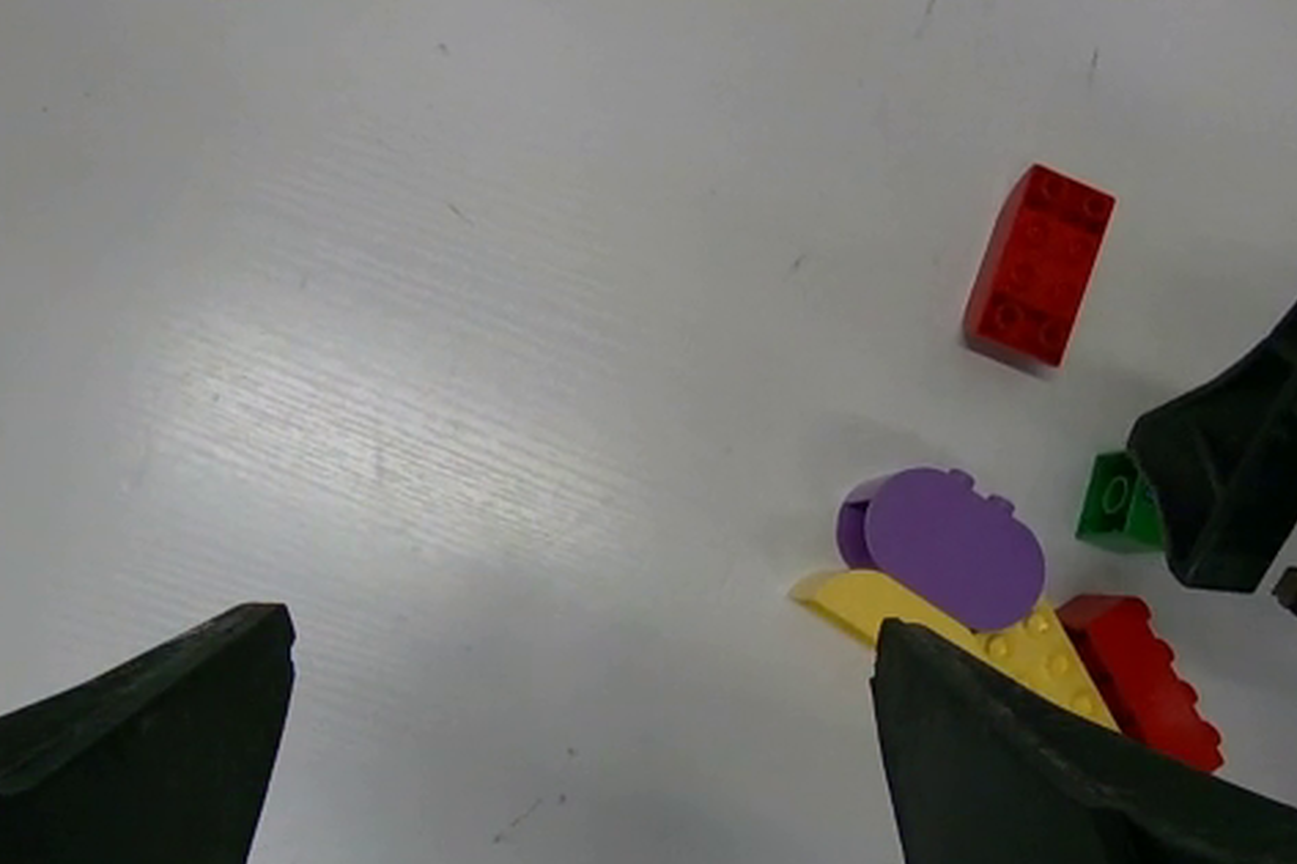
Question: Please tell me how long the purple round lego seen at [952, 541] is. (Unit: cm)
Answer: Best guess, 6.7 cm.

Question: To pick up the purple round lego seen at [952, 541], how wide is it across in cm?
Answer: It measures about 3.7 cm.

